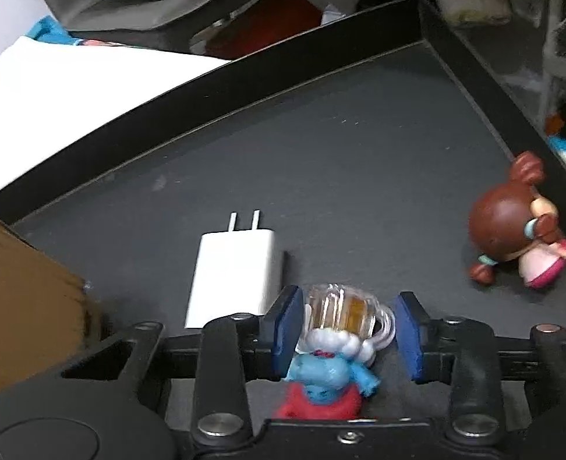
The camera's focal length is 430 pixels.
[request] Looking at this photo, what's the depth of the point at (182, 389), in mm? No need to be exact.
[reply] Roughly 171 millimeters from the viewpoint.
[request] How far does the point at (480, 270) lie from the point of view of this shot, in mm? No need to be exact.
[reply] Roughly 152 millimeters from the viewpoint.
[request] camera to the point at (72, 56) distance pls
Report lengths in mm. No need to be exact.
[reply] 427 millimeters, roughly.
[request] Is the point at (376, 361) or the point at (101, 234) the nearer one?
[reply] It's the point at (376, 361).
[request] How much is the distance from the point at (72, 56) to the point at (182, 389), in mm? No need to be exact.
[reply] 416 millimeters or so.
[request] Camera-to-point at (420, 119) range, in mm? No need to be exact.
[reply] Approximately 207 millimeters.
